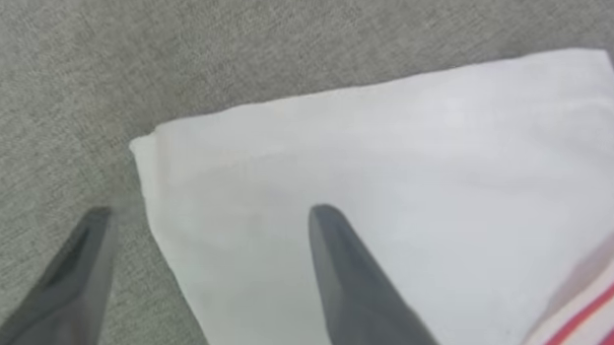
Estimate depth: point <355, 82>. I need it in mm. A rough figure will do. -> Approximately 146 millimeters.
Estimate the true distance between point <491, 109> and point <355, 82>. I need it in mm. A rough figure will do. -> Approximately 39 millimeters.
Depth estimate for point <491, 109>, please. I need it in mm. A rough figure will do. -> Approximately 146 millimeters.
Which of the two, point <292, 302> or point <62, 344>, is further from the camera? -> Point <292, 302>.
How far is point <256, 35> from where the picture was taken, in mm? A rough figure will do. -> Approximately 143 millimeters.
